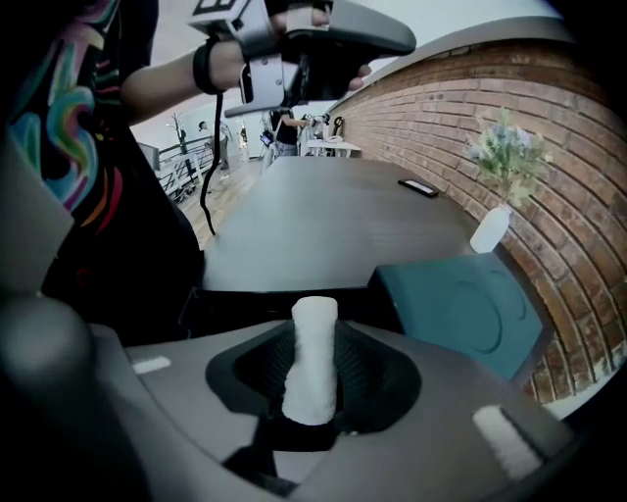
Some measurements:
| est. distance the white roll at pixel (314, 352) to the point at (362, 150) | 183.6 cm. |
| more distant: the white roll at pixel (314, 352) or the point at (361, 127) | The point at (361, 127). |
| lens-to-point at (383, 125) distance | 92.1 cm. |
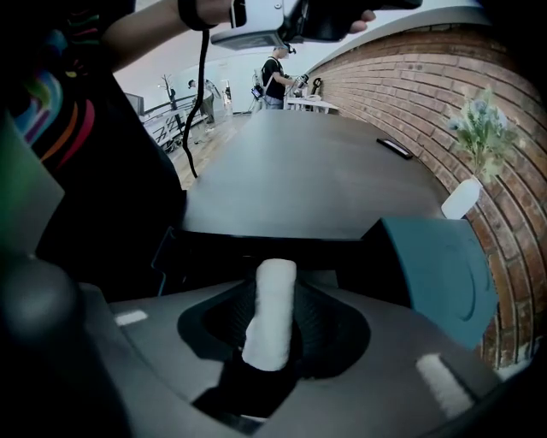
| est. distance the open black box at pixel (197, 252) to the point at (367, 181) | 33.7 cm. |
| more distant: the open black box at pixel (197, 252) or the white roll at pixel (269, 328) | The open black box. |
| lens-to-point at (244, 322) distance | 7.9 cm. |
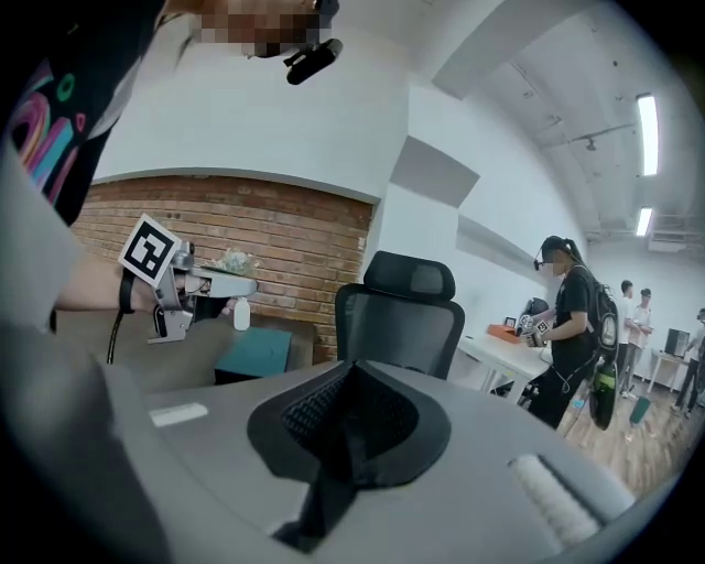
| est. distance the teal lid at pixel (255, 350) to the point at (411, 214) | 76.1 cm. |
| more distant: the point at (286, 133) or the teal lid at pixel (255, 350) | The point at (286, 133). |
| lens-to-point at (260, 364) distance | 32.9 cm. |
